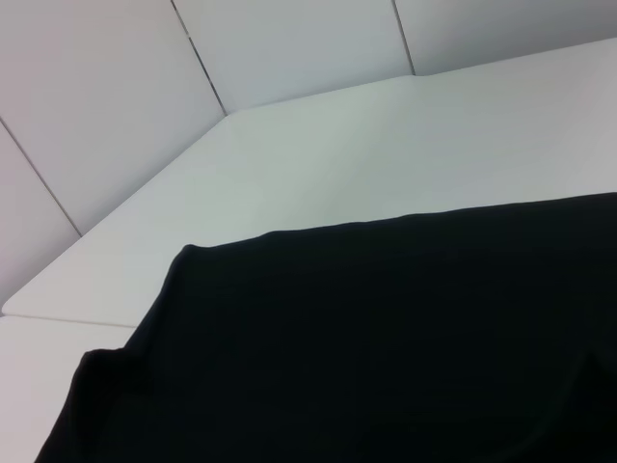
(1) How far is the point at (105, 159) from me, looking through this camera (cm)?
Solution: 95.7 cm
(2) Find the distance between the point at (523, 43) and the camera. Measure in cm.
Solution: 84.3 cm
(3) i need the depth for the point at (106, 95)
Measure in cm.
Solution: 95.1 cm
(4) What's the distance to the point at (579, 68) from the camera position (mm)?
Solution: 742 mm
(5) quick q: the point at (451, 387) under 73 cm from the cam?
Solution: yes
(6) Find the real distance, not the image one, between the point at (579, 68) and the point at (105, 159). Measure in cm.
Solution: 71.2 cm
